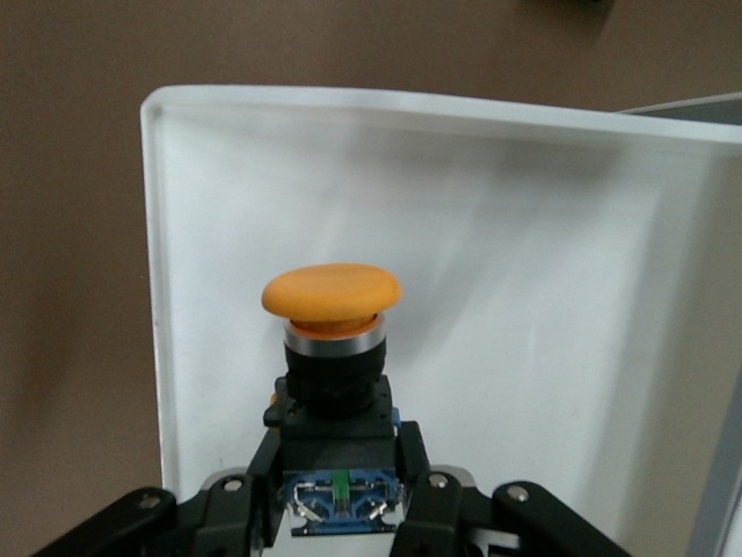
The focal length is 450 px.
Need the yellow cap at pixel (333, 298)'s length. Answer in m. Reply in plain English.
The true length of the yellow cap at pixel (333, 298), not its pixel size, is 0.039 m.
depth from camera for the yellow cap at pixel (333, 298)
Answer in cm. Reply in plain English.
The yellow cap at pixel (333, 298) lies at roughly 12.4 cm from the camera.
